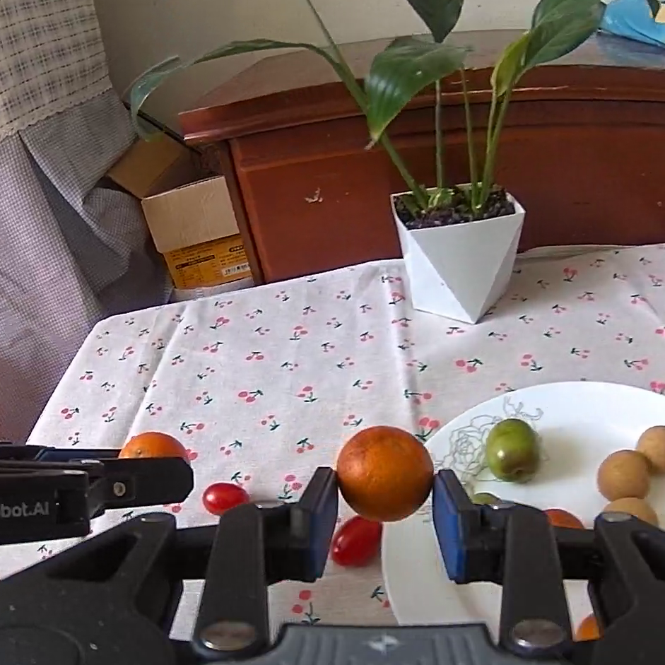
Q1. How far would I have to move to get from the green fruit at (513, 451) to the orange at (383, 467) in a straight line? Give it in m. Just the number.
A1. 0.136

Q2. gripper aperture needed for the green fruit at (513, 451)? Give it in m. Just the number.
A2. 0.028

